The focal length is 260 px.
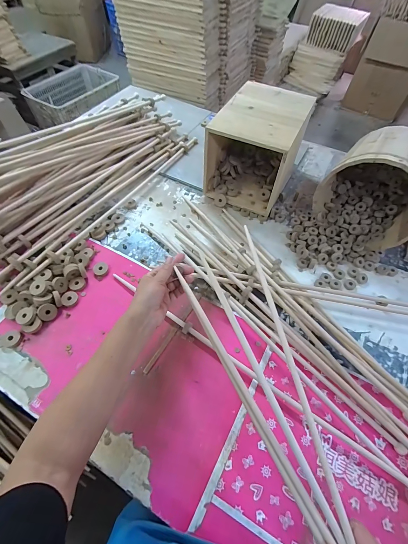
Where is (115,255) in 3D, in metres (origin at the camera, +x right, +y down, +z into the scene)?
(-0.216, -0.040, 0.636)

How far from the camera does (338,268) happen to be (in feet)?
2.076

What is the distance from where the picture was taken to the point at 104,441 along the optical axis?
0.436 metres

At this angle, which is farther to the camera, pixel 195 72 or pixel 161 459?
pixel 195 72

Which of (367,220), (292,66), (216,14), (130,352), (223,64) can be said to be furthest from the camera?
(292,66)

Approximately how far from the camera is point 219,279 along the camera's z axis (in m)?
0.591

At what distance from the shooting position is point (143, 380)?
48.8 cm

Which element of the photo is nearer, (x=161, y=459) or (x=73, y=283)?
(x=161, y=459)

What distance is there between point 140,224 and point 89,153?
25.1 centimetres

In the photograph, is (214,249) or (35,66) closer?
(214,249)

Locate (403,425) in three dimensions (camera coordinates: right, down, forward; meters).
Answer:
(0.336, 0.258, 0.440)

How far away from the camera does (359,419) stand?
1.506ft

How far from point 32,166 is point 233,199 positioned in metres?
0.506

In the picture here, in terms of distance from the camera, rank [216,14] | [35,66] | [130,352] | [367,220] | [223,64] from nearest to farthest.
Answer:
[130,352] < [367,220] < [216,14] < [223,64] < [35,66]

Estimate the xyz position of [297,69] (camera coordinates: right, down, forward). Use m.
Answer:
(0.743, -1.610, 2.076)

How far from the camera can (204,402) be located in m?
0.468

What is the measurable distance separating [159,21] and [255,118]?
698mm

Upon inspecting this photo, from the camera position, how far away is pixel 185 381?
0.488m

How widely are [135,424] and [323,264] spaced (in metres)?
0.534

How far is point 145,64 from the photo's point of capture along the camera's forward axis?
107.6 centimetres

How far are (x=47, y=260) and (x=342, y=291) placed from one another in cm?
67.2

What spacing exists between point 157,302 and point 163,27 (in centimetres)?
109.0

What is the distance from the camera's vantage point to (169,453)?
0.426 metres
